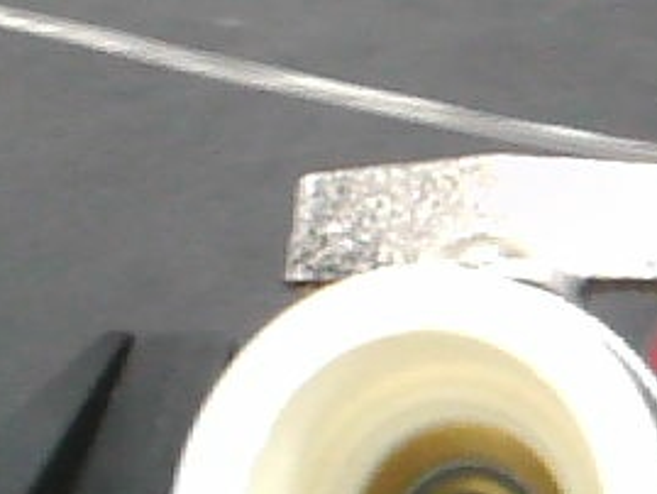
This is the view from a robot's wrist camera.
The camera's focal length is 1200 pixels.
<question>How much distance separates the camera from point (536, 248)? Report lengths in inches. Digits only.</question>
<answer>8.4</answer>
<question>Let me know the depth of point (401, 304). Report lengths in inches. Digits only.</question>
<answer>4.5</answer>
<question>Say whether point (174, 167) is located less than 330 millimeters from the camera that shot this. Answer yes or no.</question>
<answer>no</answer>
